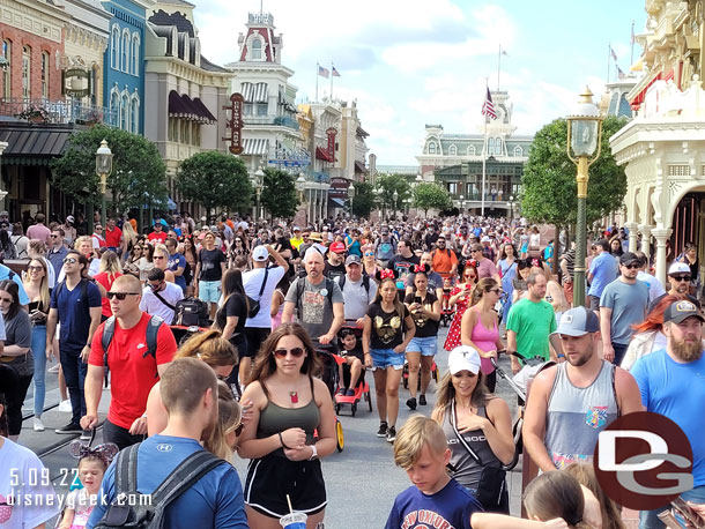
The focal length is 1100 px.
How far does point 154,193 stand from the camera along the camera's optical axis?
1513 inches

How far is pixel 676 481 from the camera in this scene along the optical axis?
3.96m

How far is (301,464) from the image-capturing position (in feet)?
19.3

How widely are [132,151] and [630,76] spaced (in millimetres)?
40480

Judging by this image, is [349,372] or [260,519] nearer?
[260,519]

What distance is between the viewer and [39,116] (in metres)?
37.2

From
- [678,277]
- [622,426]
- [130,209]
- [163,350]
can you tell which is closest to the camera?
[622,426]

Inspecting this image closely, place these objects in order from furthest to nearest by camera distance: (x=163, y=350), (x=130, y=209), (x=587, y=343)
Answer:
(x=130, y=209) > (x=163, y=350) > (x=587, y=343)

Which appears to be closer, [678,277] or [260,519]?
[260,519]

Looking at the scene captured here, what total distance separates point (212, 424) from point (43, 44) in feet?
129

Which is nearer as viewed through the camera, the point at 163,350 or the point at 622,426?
the point at 622,426

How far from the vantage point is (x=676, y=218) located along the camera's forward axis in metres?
30.8

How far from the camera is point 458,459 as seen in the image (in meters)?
5.86

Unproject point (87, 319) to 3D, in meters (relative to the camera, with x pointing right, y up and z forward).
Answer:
(-2.51, -0.52, 10.35)

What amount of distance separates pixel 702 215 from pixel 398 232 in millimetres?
19604

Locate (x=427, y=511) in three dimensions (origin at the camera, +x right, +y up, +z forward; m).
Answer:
(0.33, -1.08, 4.78)

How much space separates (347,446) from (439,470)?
5892mm

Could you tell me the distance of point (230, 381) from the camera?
432 inches

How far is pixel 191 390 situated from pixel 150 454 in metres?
0.27

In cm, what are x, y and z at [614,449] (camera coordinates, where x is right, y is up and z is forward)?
(93, -66, 391)

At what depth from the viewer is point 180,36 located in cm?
5825

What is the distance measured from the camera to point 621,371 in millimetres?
5762

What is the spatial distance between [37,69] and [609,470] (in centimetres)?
3934
